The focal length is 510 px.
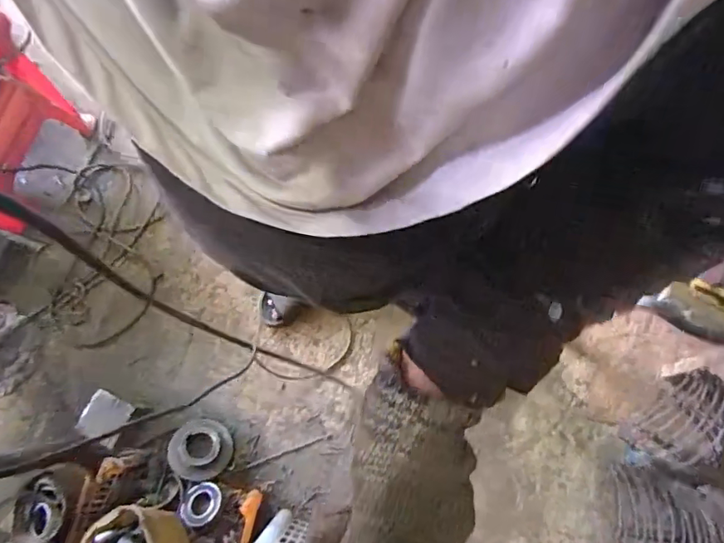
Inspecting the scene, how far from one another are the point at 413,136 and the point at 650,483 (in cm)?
116.5

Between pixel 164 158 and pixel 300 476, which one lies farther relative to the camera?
pixel 300 476

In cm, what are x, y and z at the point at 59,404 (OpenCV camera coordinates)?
(-71.3, 31.4, 121.4)

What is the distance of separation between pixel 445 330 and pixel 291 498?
3.293ft

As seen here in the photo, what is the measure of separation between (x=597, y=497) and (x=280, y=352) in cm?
81.0

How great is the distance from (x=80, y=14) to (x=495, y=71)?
0.586ft

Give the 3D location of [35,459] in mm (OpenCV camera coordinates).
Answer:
(-697, 402, 1101)

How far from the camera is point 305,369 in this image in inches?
49.65

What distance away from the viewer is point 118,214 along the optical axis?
1341mm

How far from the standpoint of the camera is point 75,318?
1288mm

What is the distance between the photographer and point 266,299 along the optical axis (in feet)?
4.137

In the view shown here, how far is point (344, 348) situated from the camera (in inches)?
49.82

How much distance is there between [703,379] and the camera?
1.121m

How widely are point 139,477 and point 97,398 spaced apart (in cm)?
19.9

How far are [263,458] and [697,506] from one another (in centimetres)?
92.5

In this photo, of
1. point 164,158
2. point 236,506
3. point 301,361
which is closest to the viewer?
point 164,158

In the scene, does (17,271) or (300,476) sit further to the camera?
(17,271)

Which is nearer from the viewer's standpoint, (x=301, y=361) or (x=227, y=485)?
(x=227, y=485)

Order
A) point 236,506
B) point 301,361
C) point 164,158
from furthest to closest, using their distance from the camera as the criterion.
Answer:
point 301,361
point 236,506
point 164,158

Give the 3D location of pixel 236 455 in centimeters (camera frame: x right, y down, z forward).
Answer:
(-29.0, 42.3, 118.4)

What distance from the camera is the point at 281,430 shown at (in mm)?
1217

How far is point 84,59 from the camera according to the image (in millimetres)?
224

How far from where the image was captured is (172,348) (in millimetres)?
1290
